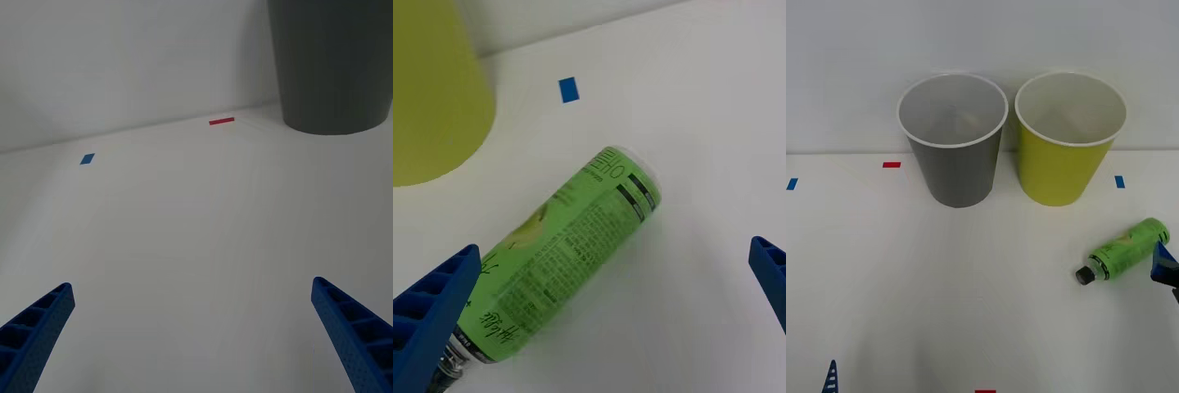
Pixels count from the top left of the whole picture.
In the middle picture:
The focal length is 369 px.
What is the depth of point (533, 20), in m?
0.459
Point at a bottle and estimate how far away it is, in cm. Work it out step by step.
Location: (566, 252)
Edges: (438, 367), (639, 165)
Apparent size = √((639 - 438)² + (367 - 165)²) = 285 px
True size ≈ 18.5 cm
Depth = focal length × true size / apparent size = 369 × 18.5 / 285 = 24.0 cm
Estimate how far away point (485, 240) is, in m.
0.318
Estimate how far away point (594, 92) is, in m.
0.410
